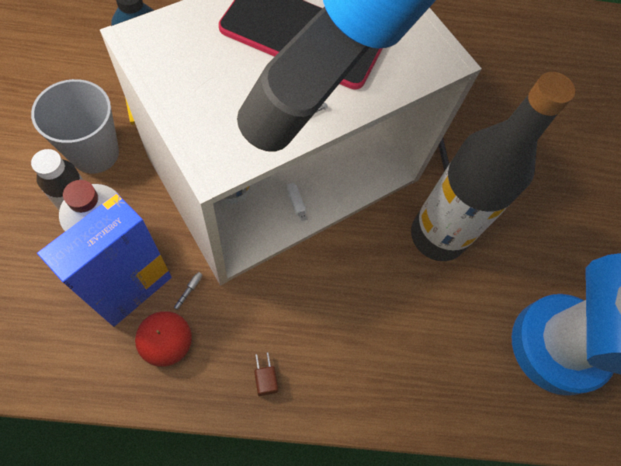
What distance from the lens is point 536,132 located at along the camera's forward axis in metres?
0.45

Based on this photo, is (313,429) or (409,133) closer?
(313,429)

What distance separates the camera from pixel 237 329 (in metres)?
0.62

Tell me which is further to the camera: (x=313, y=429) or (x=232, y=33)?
(x=313, y=429)

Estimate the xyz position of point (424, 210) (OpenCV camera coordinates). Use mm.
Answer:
(136, -27, 638)

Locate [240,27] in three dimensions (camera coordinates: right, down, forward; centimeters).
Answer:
(-6.6, -19.3, 50.0)

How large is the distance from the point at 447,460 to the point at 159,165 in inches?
46.94

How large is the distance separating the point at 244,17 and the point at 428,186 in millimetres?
341

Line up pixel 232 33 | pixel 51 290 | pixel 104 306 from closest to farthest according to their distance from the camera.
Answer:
pixel 232 33
pixel 104 306
pixel 51 290

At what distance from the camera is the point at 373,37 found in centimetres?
23.3

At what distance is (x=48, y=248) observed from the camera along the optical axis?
0.47m

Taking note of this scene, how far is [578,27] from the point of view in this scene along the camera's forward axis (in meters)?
0.86

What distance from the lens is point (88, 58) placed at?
75.6 centimetres

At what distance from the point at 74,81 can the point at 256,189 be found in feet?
0.82

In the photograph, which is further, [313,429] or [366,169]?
[366,169]

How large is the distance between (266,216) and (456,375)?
11.80 inches

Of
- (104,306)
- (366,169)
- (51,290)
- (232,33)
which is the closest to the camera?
(232,33)

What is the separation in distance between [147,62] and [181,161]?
110 millimetres

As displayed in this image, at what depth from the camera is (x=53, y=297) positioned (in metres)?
0.62

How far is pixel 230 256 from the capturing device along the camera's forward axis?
0.65 meters

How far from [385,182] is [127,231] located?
355mm

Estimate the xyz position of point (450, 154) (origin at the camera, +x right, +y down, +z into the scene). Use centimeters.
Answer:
(19.6, -11.0, 74.5)

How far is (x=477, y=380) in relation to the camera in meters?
0.63
